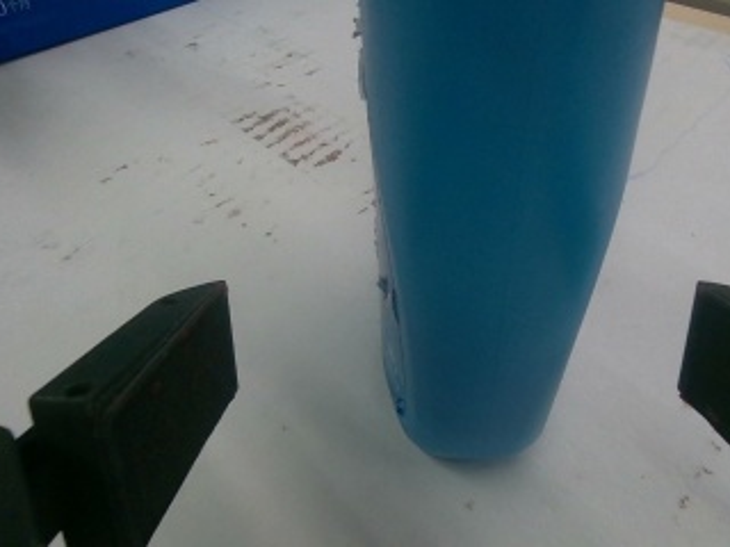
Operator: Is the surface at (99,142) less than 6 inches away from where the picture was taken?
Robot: No.
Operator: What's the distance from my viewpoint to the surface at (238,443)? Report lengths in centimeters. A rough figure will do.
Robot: 18 centimeters.
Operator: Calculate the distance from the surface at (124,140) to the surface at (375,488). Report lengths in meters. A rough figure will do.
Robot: 0.25 meters.
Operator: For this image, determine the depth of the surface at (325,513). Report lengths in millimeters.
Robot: 159 millimeters.
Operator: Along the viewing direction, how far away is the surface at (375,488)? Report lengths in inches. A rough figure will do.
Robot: 6 inches.
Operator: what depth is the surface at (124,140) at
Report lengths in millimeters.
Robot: 304 millimeters.
